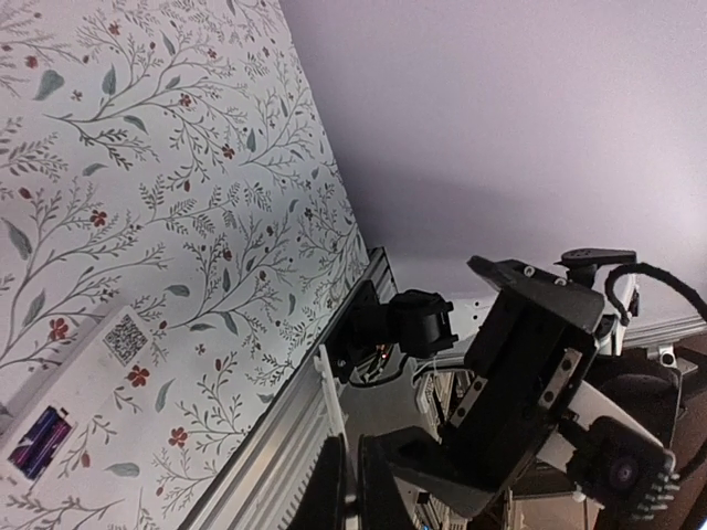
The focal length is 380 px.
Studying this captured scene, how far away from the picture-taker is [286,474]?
7.2 cm

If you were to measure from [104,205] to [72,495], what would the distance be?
0.694 ft

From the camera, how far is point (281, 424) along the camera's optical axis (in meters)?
0.38

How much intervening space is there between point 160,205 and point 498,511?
11.340ft

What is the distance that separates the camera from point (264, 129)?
0.46m

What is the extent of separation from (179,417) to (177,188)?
201mm

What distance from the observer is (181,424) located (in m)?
0.27

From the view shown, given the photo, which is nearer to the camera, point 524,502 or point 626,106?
point 626,106

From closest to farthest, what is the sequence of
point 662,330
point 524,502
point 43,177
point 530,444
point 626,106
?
point 530,444
point 43,177
point 626,106
point 662,330
point 524,502

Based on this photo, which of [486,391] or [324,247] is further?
[324,247]

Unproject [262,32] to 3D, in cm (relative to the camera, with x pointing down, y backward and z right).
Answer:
(-33.7, -48.1, -13.1)

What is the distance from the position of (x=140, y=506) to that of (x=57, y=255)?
0.19 meters

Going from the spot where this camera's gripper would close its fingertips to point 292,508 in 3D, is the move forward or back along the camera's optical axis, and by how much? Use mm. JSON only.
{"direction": "back", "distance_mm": 29}

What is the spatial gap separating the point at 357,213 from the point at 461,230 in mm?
200

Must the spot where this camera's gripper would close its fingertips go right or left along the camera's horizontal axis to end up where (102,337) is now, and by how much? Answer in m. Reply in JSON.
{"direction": "left", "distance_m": 0.164}

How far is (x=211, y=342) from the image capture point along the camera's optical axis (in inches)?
12.69

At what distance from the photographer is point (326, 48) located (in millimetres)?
594

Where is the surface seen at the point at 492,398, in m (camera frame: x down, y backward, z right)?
(0.081, -0.199, 0.083)

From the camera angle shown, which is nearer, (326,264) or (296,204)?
(296,204)

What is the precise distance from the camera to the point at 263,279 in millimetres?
407

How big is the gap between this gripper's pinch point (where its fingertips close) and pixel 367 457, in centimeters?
1.4

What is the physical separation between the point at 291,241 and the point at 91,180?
0.875 ft

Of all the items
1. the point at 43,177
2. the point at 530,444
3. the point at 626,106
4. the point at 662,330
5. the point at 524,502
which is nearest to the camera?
the point at 530,444

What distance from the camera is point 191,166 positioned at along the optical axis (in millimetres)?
335

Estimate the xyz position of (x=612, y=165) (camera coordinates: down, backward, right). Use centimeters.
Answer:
(-16.4, -53.4, 45.7)

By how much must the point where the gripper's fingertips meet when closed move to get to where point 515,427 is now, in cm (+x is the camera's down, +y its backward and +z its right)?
(3.7, -8.2, 8.8)

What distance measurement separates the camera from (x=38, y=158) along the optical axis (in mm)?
194
